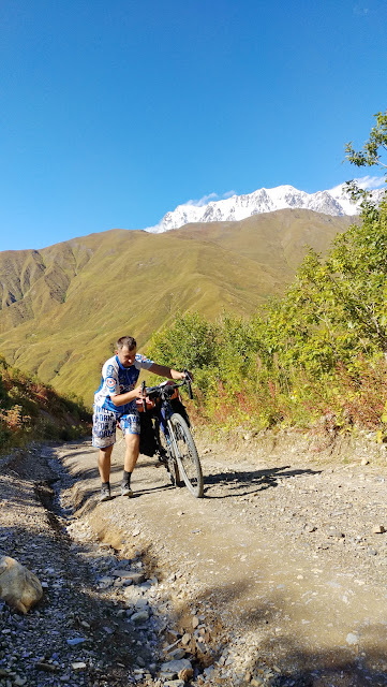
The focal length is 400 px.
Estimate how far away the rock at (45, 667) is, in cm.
217.8
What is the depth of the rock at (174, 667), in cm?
239.9
